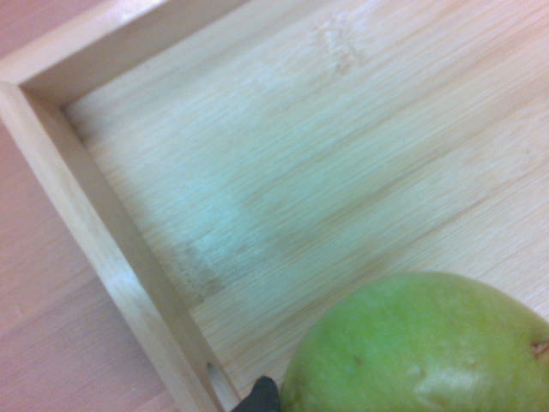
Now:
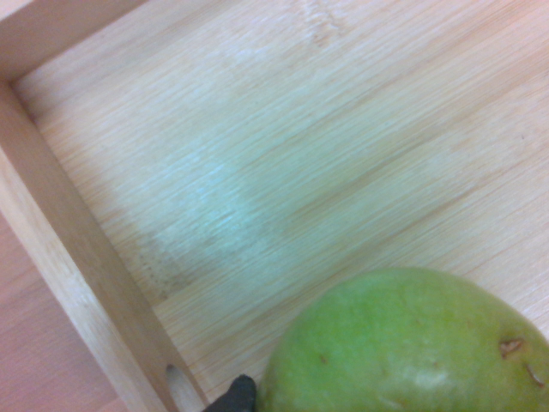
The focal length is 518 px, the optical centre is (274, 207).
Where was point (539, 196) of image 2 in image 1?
[544, 204]
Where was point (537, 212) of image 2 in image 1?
[542, 219]
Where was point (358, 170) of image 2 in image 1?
[380, 184]
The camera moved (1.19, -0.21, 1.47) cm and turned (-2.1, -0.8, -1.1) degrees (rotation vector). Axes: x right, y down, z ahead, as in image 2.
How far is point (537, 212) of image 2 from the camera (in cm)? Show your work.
Match in image 1: (542, 219)
Lens distortion: small
With the camera's turn undone = (542, 219) rotated by (2.1, 0.8, 1.1) degrees = (551, 205)
Parallax in x = 551 - 537 = 14 px
Pixels from centre = 551 - 274 = 277 px
Depth = (focal length * move right - pixels from centre * move ahead) / parallax = (518 * 1.19 - 277 * 1.47) / 14 = (616.42 - 407.19) / 14 = 209.23 / 14 = 14.9 cm
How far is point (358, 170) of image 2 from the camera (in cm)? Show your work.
Match in image 1: (380, 184)
Lens distortion: small
With the camera's turn undone = (380, 184) rotated by (2.1, 0.8, 1.1) degrees = (388, 167)
Parallax in x = 388 - 358 = 30 px
Pixels from centre = 388 - 274 = 114 px
Depth = (focal length * move right - pixels from centre * move ahead) / parallax = (518 * 1.19 - 114 * 1.47) / 30 = (616.42 - 167.58) / 30 = 448.84 / 30 = 15.0 cm
